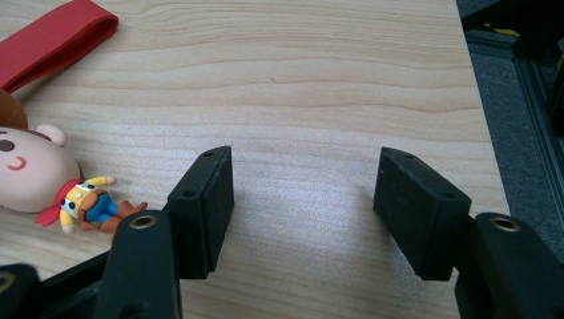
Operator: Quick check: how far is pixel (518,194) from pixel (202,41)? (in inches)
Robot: About 36 in
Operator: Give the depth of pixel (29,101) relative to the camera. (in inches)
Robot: About 5 in
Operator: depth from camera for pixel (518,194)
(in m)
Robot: About 0.76 m
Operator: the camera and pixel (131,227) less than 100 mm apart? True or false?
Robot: True
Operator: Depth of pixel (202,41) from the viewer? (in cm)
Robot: About 15 cm
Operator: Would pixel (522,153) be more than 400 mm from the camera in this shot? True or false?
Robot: True
